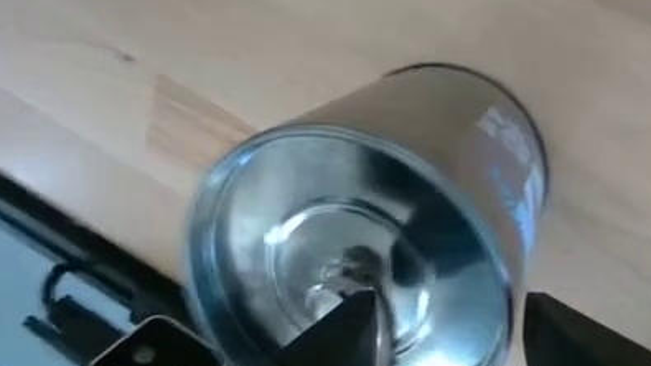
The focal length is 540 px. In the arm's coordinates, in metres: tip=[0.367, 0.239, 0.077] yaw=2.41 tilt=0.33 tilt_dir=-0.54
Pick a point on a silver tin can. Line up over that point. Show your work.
Silver tin can: at (442, 295)
Going straight down, the gripper lands at: (458, 312)
Offset right in the image ≈ -0.003 m
Offset up in the image ≈ 0.004 m
Image right, in the arm's axes = (cos(yaw), sin(yaw)) = (cos(2.41), sin(2.41)) = (-0.744, 0.668)
Image up, in the arm's axes = (-sin(yaw), cos(yaw)) = (-0.668, -0.744)
Move = offset right * image right + offset up * image up = -0.003 * (-0.744, 0.668) + 0.004 * (-0.668, -0.744) = (0.000, -0.005) m
New position = tip + move = (0.367, 0.239) + (0.000, -0.005) = (0.367, 0.234) m
Distance to move = sqrt(0.000^2 + (-0.005)^2) = 0.005 m
Lined up before moving (within 0.02 m)? 0.005 < 0.02, so yes
